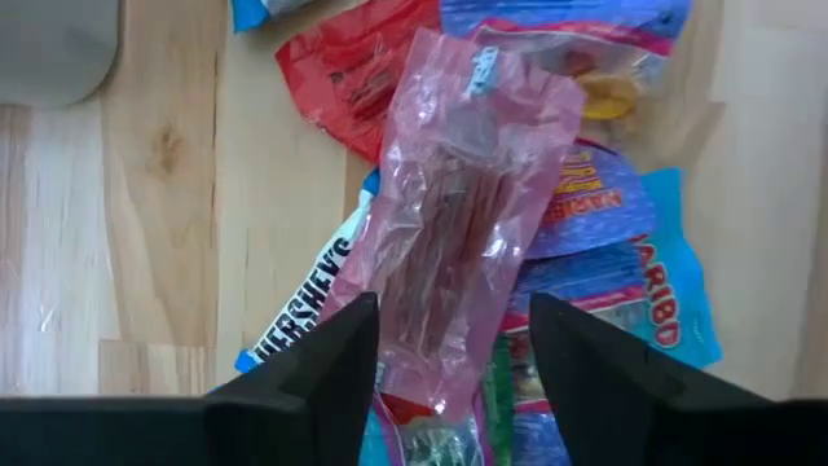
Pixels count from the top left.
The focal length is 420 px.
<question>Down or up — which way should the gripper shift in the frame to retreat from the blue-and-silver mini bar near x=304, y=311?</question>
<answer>up</answer>
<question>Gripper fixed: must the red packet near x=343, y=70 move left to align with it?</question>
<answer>no</answer>
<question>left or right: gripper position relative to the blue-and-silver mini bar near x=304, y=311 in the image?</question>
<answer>right</answer>
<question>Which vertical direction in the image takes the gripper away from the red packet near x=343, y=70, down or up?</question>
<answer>down</answer>
